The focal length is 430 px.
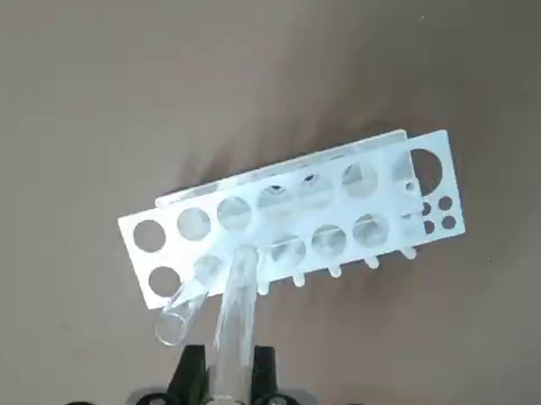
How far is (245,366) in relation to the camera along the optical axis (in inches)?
5.62

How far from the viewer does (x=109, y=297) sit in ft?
1.315

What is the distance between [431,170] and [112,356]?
34.5 cm

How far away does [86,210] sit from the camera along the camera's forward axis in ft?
1.266

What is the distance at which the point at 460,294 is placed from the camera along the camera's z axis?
39.3cm

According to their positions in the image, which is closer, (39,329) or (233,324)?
(233,324)

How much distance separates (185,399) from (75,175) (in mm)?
317

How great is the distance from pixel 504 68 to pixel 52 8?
371 millimetres

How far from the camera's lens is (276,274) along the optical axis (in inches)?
11.54

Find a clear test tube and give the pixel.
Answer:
(236, 317)

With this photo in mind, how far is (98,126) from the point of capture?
1.223 ft

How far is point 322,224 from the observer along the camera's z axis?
28.7 cm

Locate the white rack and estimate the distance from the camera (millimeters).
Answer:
[285,228], 288 millimeters

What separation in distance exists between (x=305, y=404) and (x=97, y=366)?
0.691 feet

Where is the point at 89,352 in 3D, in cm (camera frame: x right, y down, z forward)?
(-17.9, 14.8, 41.2)

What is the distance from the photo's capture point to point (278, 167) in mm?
349

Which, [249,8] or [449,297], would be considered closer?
[249,8]

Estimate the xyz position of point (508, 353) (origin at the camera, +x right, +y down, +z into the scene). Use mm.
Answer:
(222, 141, 402)

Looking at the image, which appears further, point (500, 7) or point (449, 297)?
point (449, 297)
